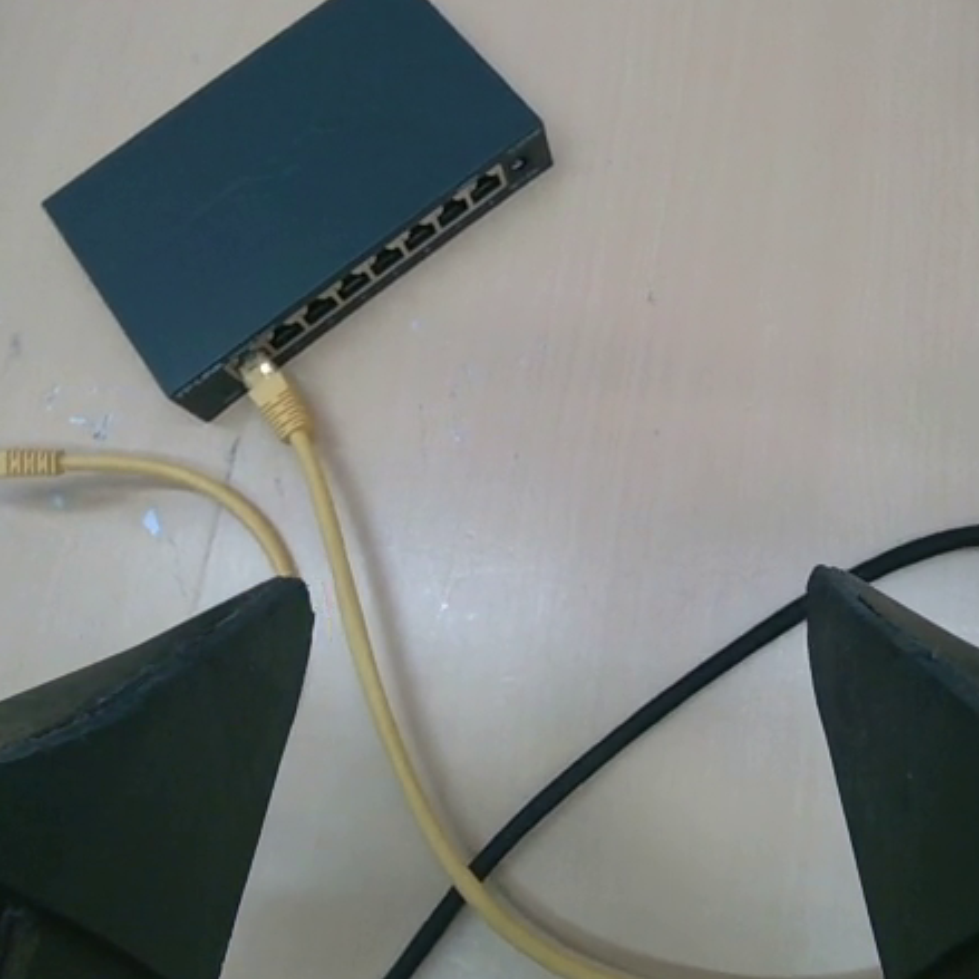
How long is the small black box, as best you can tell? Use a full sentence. Tip to tip, the small black box measures about 15.5 cm.
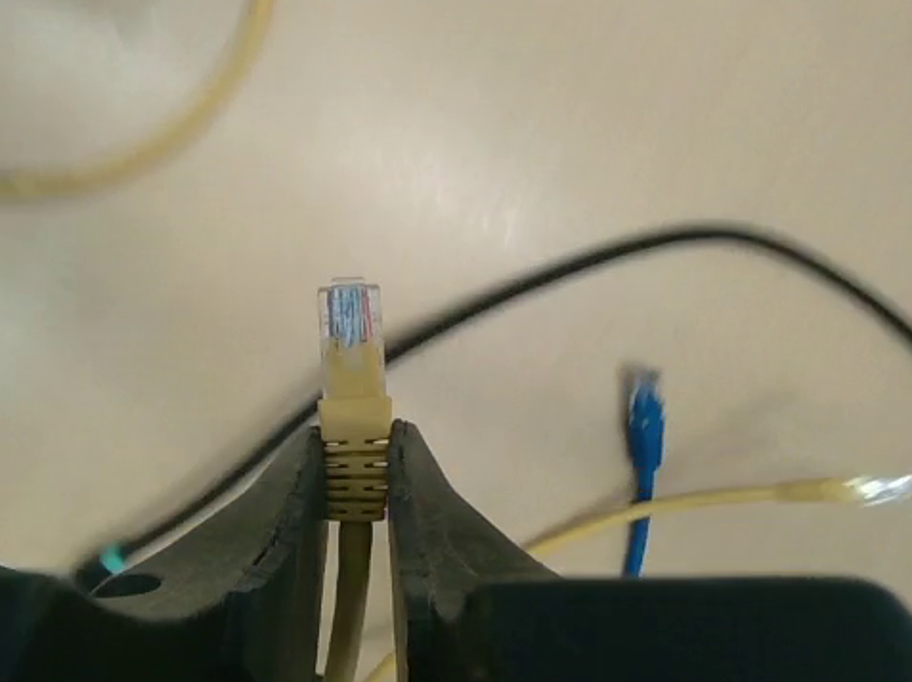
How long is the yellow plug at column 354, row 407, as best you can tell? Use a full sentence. Tip to tip, the yellow plug at column 354, row 407 measures about 4.4 cm.
